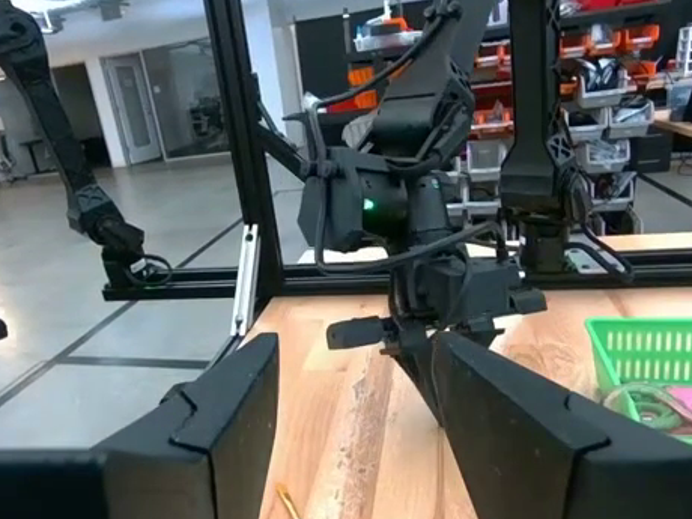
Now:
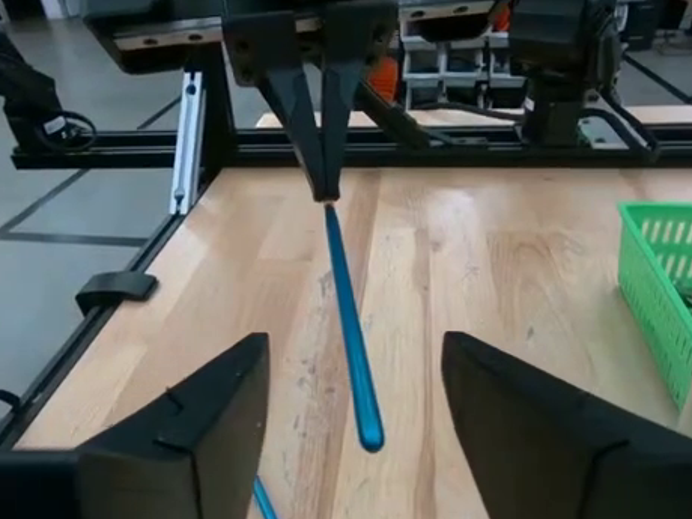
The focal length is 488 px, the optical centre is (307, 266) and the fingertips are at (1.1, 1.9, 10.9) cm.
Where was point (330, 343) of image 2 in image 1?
[362, 435]
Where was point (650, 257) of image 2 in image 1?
[606, 362]
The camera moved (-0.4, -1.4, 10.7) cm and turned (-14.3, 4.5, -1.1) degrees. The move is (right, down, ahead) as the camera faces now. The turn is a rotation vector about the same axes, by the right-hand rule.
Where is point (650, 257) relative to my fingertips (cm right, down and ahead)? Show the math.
Same point in image 1: (606, 362)
Lens distortion: small
With the camera's turn undone = (606, 362) rotated by (14.3, -4.5, 1.1) degrees = (550, 242)
Shift in x = 550 - 650 = -100 px
Pixels from centre = 550 - 307 = 243 px
Depth = (focal length * move right - pixels from centre * move ahead) / shift = (488 * (-0.4) - 243 * 10.7) / (-100) = (-195.2 - 2600.1) / (-100) = -2795.3 / (-100) = 28.0 cm
Right of the camera: about 19.9 cm
Down from the camera: about -0.5 cm
From the fingertips = (right, down, depth) - fingertips = (19.9, -0.5, 28.0) - (1.1, 1.9, 10.9) = (18.8, -2.4, 17.1) cm
Between the fingers? no
